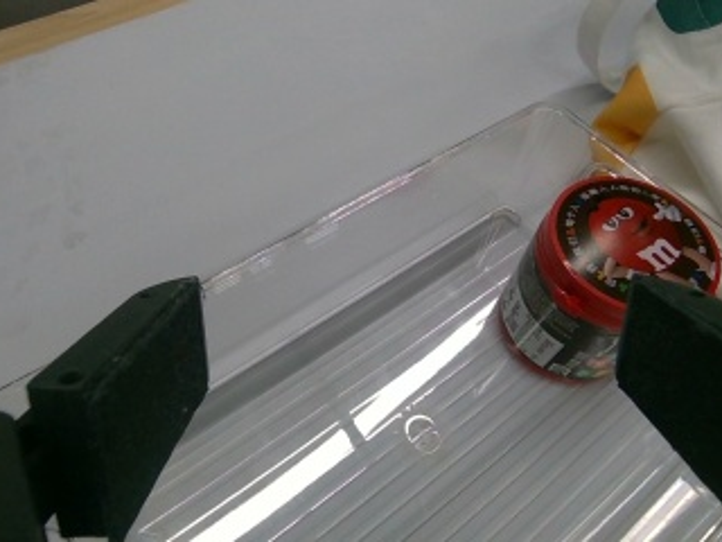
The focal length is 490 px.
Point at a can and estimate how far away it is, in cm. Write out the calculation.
Location: (619, 231)
Opposite edges: (510, 344), (684, 204)
Size in pixels = √((684 - 510)² + (344 - 204)²) = 223 px
Actual size ≈ 9.1 cm
Distance from the camera = focal length × actual size / size in pixels = 490 × 9.1 / 223 = 20.0 cm
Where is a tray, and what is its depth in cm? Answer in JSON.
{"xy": [377, 432], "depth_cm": 21.9}
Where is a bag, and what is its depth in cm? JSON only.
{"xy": [718, 114], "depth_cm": 22.8}
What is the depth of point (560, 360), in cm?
20.8
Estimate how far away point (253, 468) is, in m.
0.210
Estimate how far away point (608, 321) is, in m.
0.175
